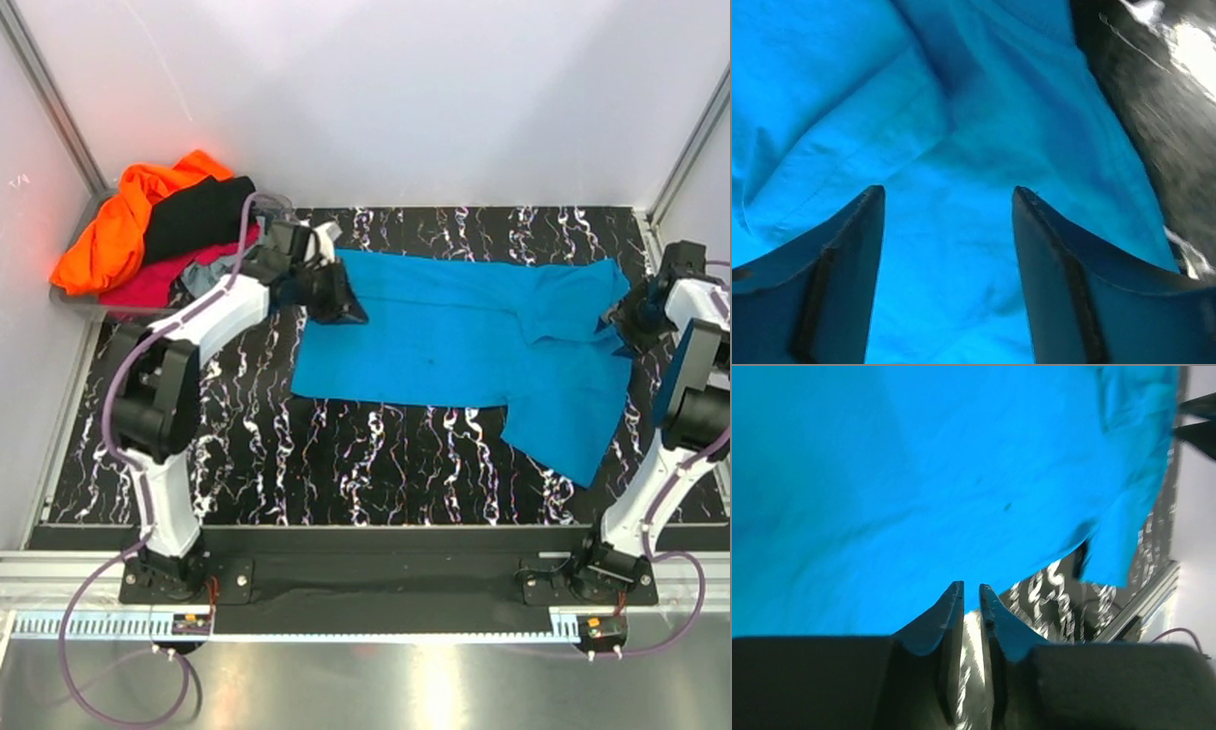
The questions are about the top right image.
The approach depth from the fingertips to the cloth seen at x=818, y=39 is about 5.9 centimeters.
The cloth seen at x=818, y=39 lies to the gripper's left.
